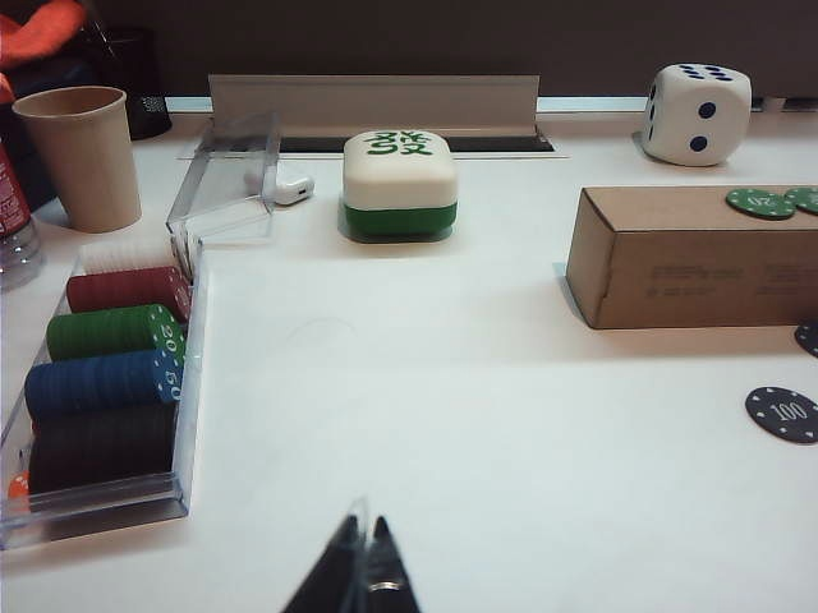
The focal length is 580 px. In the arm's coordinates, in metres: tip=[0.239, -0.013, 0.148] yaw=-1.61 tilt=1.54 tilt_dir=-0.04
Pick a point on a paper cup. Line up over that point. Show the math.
Paper cup: pixel (78, 124)
Where the gripper would land: below the image
Offset right in the image ≈ -0.230 m
Offset up in the image ≈ 0.348 m
Image right, in the arm's axes = (cos(yaw), sin(yaw)) = (cos(-1.61), sin(-1.61)) = (-0.039, -0.999)
Image up, in the arm's axes = (-sin(yaw), cos(yaw)) = (0.999, -0.039)
Move = offset right × image right + offset up × image up = -0.230 × (-0.039, -0.999) + 0.348 × (0.999, -0.039) = (0.357, 0.216) m
New position = tip + move = (0.239, -0.013) + (0.357, 0.216) = (0.596, 0.203) m
Distance to move = √(0.357² + 0.216²) = 0.417 m
Lined up to begin with (within 0.02 m)? 0.417 ≥ 0.02, so no
